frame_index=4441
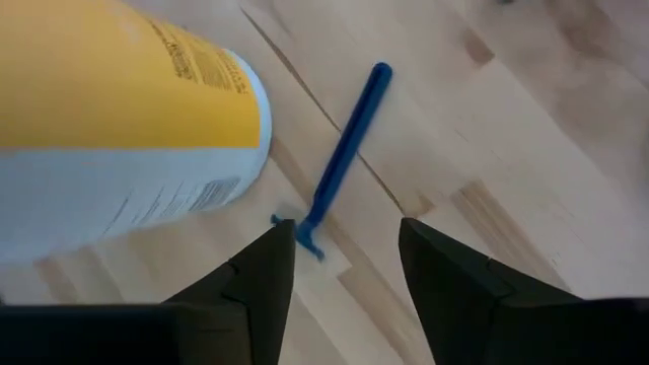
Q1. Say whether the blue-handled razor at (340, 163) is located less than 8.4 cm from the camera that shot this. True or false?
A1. False.

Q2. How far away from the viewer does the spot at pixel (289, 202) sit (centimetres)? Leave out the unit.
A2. 21.0

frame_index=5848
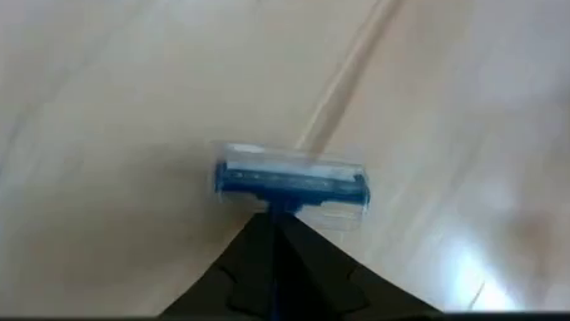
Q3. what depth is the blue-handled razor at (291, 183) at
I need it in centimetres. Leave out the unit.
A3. 11.1

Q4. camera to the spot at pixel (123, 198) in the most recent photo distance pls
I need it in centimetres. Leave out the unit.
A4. 9.9

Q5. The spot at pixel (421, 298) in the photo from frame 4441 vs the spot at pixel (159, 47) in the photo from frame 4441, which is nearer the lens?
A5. spot at pixel (421, 298) in the photo from frame 4441

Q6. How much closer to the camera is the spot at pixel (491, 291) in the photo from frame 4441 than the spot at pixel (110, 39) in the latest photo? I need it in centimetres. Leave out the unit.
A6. 4.1

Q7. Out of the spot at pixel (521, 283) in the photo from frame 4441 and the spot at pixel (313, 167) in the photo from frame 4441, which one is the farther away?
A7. spot at pixel (313, 167) in the photo from frame 4441

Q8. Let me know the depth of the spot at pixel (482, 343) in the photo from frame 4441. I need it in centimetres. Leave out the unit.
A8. 6.4

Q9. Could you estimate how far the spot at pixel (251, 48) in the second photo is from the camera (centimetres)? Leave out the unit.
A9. 12.4

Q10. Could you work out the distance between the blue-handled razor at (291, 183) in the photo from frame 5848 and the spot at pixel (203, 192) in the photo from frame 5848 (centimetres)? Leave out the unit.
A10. 2.4

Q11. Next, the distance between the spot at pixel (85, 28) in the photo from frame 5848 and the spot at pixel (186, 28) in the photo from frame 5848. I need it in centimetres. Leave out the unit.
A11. 2.7

